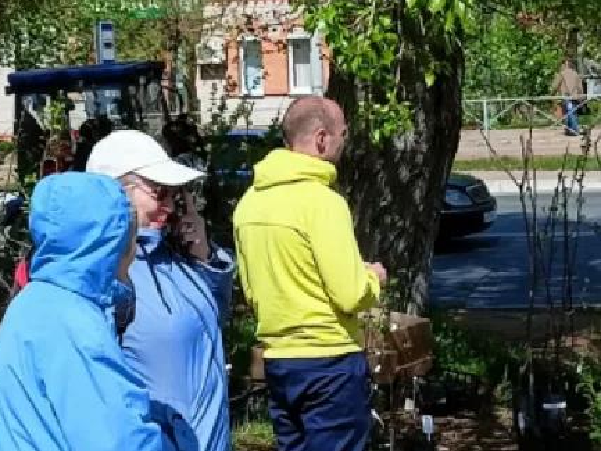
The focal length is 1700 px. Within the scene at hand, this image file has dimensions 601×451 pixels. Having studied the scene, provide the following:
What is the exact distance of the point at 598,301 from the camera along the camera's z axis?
14484 mm

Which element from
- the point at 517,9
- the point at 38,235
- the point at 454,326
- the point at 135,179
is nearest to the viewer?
the point at 38,235

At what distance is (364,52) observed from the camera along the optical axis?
5992mm

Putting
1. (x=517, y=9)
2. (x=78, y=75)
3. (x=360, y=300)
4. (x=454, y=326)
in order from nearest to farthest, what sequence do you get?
(x=360, y=300)
(x=517, y=9)
(x=454, y=326)
(x=78, y=75)

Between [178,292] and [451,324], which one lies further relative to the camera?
[451,324]

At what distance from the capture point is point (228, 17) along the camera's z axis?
98.8 ft

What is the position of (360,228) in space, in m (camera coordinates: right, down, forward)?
(0.35, 0.02, 10.08)

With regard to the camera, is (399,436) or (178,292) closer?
(178,292)

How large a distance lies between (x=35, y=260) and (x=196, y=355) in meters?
0.80

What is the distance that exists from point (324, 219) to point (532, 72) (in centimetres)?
3143

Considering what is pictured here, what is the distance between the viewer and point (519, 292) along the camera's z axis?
52.1 feet

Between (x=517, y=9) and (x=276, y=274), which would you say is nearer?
(x=276, y=274)

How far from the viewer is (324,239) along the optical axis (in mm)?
5196

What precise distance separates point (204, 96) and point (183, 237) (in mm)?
42695

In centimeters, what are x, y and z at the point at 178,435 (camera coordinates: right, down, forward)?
(-30, 51, 415)

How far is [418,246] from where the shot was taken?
10222mm

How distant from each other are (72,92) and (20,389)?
15.3 m

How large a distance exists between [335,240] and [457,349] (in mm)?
5369

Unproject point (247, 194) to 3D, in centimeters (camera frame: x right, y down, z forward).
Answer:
(-17, -10, 551)

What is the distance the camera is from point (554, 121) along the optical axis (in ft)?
109

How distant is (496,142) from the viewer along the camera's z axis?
116ft

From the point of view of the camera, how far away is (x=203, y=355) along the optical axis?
4.38 meters

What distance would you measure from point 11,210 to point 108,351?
30.3 ft
